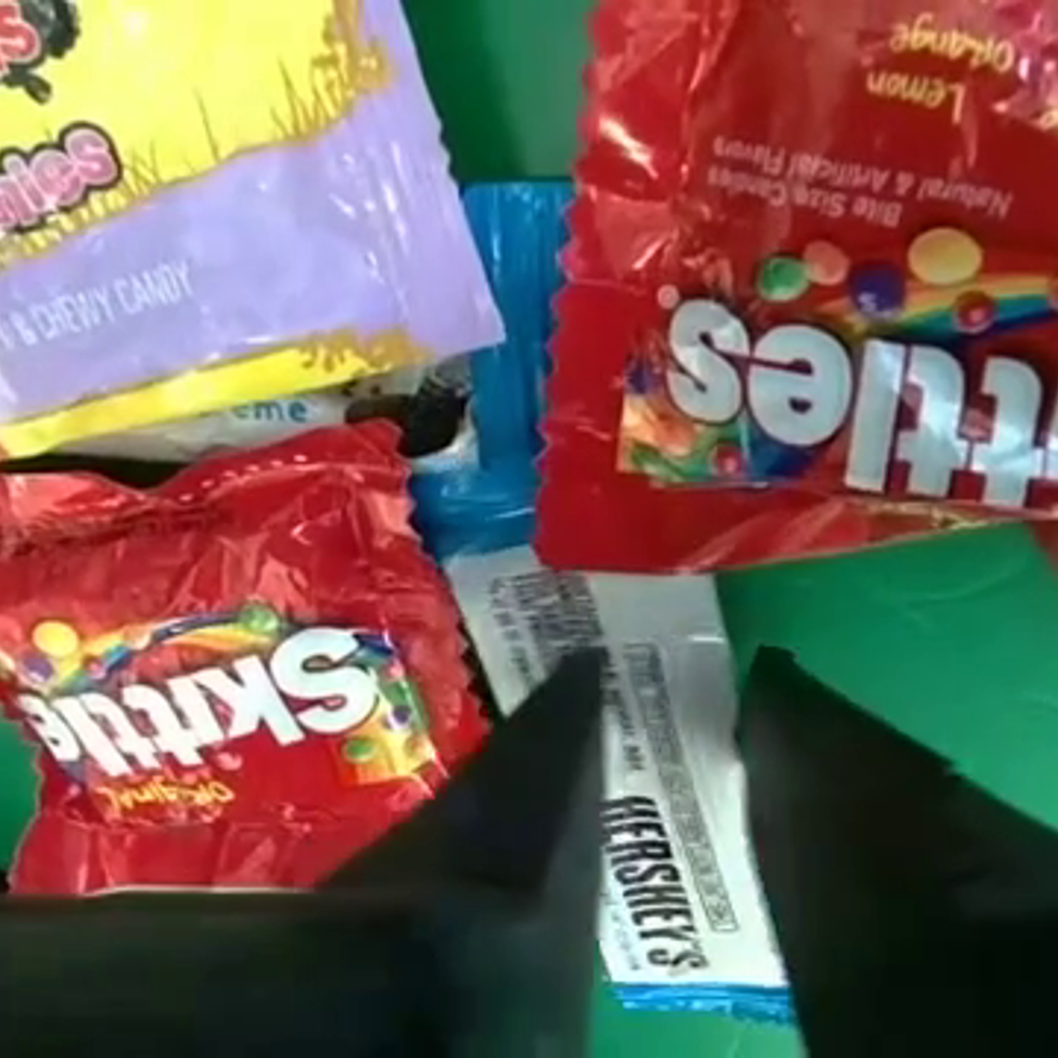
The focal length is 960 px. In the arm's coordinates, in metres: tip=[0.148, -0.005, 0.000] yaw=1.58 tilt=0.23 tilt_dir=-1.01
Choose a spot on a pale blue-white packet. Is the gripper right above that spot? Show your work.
Pale blue-white packet: pixel (648, 706)
Spot straight below the gripper: (682, 690)
Error right in the picture: about -0.004 m
Error up in the picture: about -0.002 m
Picture right, in the arm's axes = (cos(yaw), sin(yaw)) = (cos(1.58), sin(1.58)) = (-0.009, 1.000)
Picture up, in the arm's axes = (-sin(yaw), cos(yaw)) = (-1.000, -0.009)
Move = error right * picture right + error up * picture up = -0.004 * (-0.009, 1.000) + (-0.002) * (-1.000, -0.009) = (0.002, -0.004) m
New position = tip + move = (0.148, -0.005) + (0.002, -0.004) = (0.150, -0.009) m
Distance to move = sqrt(0.002^2 + (-0.004)^2) = 0.004 m
Lined up (within 0.02 m)? 0.004 < 0.02, so yes
